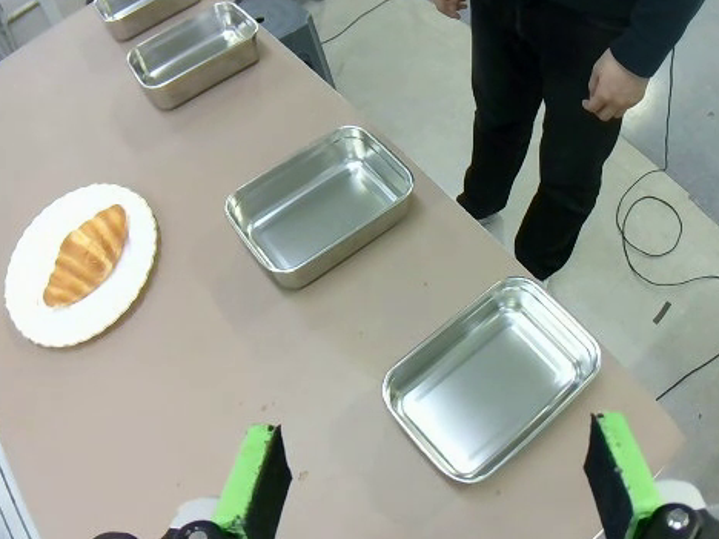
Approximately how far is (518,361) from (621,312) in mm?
1128

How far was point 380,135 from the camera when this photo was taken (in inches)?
26.94

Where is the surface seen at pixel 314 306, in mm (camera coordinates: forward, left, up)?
(582, 48, -39)

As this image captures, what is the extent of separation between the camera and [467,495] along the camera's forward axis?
1.557ft

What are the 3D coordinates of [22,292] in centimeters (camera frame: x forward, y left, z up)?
(61.3, 42.7, -2.7)

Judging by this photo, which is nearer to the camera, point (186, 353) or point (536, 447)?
point (536, 447)

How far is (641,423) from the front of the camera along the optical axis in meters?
0.48

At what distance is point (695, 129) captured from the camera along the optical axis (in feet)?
5.87

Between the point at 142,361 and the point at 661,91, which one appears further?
the point at 661,91

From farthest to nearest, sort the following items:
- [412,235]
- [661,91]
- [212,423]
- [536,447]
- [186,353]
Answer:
[661,91]
[412,235]
[186,353]
[212,423]
[536,447]

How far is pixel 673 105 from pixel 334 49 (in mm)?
1380

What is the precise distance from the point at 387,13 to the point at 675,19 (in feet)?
6.02

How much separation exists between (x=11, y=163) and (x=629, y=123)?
6.277 feet

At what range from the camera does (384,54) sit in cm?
210.9

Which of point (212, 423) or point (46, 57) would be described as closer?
point (212, 423)

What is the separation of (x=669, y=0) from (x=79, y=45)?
96.4 cm

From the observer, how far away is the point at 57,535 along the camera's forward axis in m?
0.48

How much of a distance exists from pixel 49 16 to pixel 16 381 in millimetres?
2109

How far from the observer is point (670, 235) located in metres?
1.59

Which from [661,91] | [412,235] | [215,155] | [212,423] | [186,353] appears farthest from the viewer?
[661,91]

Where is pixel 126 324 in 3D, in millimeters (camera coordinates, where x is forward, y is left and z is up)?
(592, 265, -61)

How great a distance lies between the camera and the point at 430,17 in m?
2.21

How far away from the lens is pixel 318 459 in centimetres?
50.4
